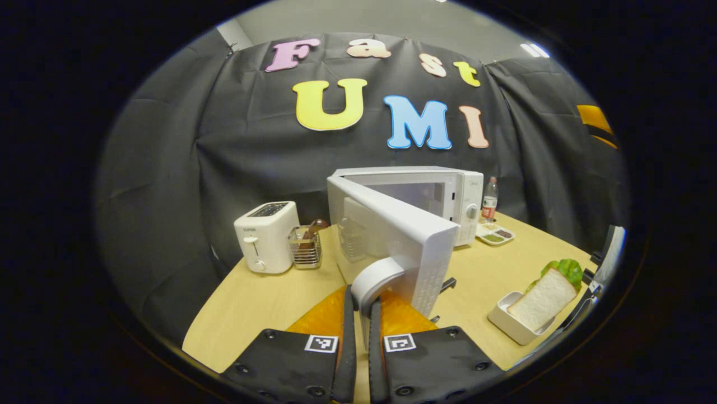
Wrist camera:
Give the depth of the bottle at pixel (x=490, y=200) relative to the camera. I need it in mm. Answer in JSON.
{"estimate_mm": 632}
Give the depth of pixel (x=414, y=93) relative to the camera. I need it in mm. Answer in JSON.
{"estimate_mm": 739}
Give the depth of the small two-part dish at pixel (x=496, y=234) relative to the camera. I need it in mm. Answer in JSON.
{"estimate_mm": 550}
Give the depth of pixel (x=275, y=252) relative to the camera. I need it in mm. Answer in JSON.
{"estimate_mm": 413}
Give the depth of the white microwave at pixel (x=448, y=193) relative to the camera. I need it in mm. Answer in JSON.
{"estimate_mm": 456}
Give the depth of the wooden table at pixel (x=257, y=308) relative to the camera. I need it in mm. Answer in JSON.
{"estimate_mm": 288}
